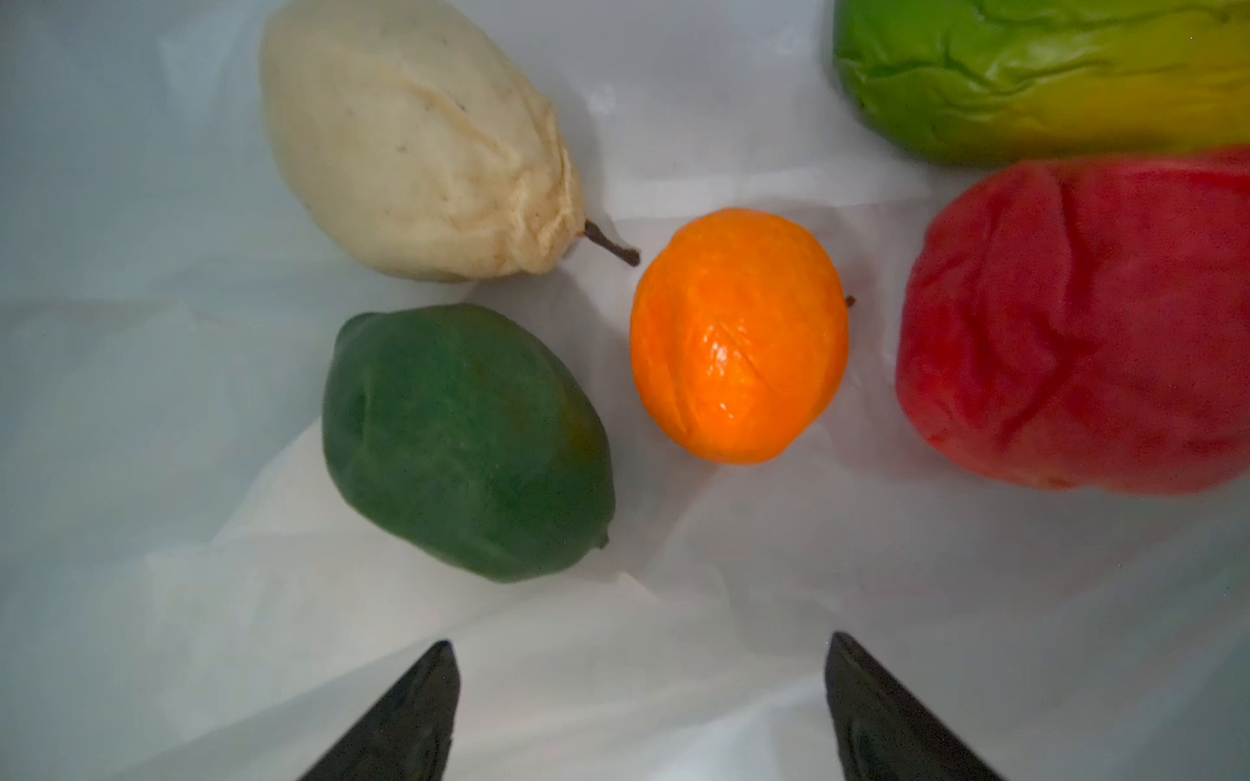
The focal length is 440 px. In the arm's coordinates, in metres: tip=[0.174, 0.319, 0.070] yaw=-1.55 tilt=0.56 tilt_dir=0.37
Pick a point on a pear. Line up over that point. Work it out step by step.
Pear: pixel (418, 142)
Where the gripper would land: (664, 574)
Gap right in the picture ≈ -0.051 m
Gap up in the picture ≈ 0.111 m
Picture right, in the arm's axes = (cos(yaw), sin(yaw)) = (cos(-1.55), sin(-1.55)) = (0.021, -1.000)
Picture up, in the arm's axes = (-sin(yaw), cos(yaw)) = (1.000, 0.021)
Move = gap right * picture right + gap up * picture up = -0.051 * (0.021, -1.000) + 0.111 * (1.000, 0.021) = (0.110, 0.053) m
Goal = tip + move = (0.174, 0.319) + (0.110, 0.053) = (0.284, 0.372) m
Distance to move = sqrt(0.110^2 + 0.053^2) = 0.122 m
Lined up already (within 0.02 m)? 0.122 >= 0.02, so no
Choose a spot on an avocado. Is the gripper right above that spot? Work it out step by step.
Avocado: pixel (466, 440)
Where the gripper would land: (664, 574)
Gap right in the picture ≈ -0.038 m
Gap up in the picture ≈ 0.044 m
Picture right, in the arm's axes = (cos(yaw), sin(yaw)) = (cos(-1.55), sin(-1.55)) = (0.021, -1.000)
Picture up, in the arm's axes = (-sin(yaw), cos(yaw)) = (1.000, 0.021)
Move = gap right * picture right + gap up * picture up = -0.038 * (0.021, -1.000) + 0.044 * (1.000, 0.021) = (0.043, 0.039) m
Goal = tip + move = (0.174, 0.319) + (0.043, 0.039) = (0.217, 0.358) m
Distance to move = sqrt(0.043^2 + 0.039^2) = 0.058 m
Lined up (within 0.02 m)? 0.058 >= 0.02, so no
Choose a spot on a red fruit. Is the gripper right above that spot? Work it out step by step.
Red fruit: pixel (1083, 324)
Where the gripper would land: (664, 574)
Gap right in the picture ≈ 0.087 m
Gap up in the picture ≈ 0.064 m
Picture right, in the arm's axes = (cos(yaw), sin(yaw)) = (cos(-1.55), sin(-1.55)) = (0.021, -1.000)
Picture up, in the arm's axes = (-sin(yaw), cos(yaw)) = (1.000, 0.021)
Move = gap right * picture right + gap up * picture up = 0.087 * (0.021, -1.000) + 0.064 * (1.000, 0.021) = (0.066, -0.086) m
Goal = tip + move = (0.174, 0.319) + (0.066, -0.086) = (0.240, 0.233) m
Distance to move = sqrt(0.066^2 + (-0.086)^2) = 0.108 m
Lined up (within 0.02 m)? 0.108 >= 0.02, so no
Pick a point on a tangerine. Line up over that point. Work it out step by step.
Tangerine: pixel (737, 339)
Where the gripper would land: (664, 574)
Gap right in the picture ≈ 0.024 m
Gap up in the picture ≈ 0.065 m
Picture right, in the arm's axes = (cos(yaw), sin(yaw)) = (cos(-1.55), sin(-1.55)) = (0.021, -1.000)
Picture up, in the arm's axes = (-sin(yaw), cos(yaw)) = (1.000, 0.021)
Move = gap right * picture right + gap up * picture up = 0.024 * (0.021, -1.000) + 0.065 * (1.000, 0.021) = (0.066, -0.023) m
Goal = tip + move = (0.174, 0.319) + (0.066, -0.023) = (0.240, 0.296) m
Distance to move = sqrt(0.066^2 + (-0.023)^2) = 0.070 m
Lined up already (within 0.02 m)? 0.070 >= 0.02, so no
